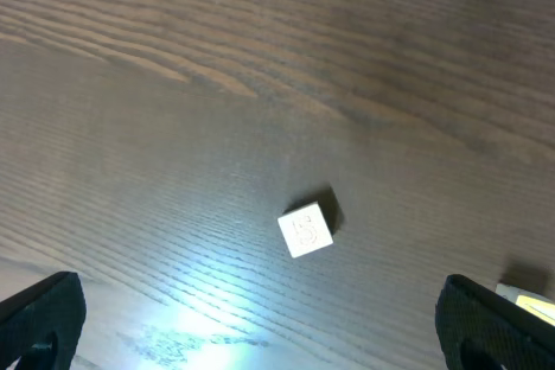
what depth is the block at pixel [302, 223] at
Use centimeters. Roughly is fine.
Answer: 27
Does the block at pixel [302, 223] fit in 6 centimetres of space side to side? (yes/no)
Answer: yes
